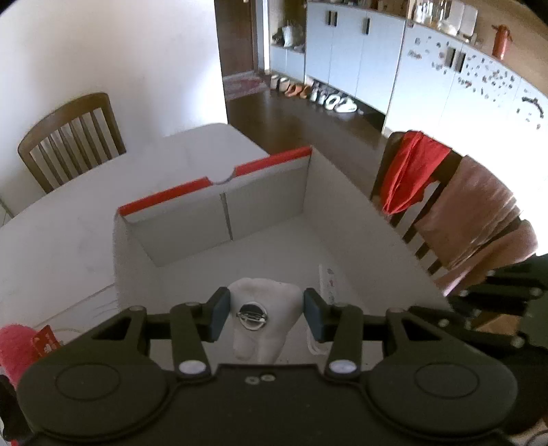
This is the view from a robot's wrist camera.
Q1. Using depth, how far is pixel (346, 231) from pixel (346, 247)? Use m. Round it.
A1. Around 0.02 metres.

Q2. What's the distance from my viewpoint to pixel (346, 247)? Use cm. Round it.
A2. Around 24 centimetres.

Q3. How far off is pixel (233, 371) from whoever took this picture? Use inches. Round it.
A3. Around 2 inches.

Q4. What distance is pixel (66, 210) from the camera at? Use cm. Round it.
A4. Around 33 centimetres.

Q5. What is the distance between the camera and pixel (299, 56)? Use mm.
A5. Around 1965 millimetres.

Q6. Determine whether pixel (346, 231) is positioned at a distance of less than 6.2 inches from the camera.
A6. Nope.

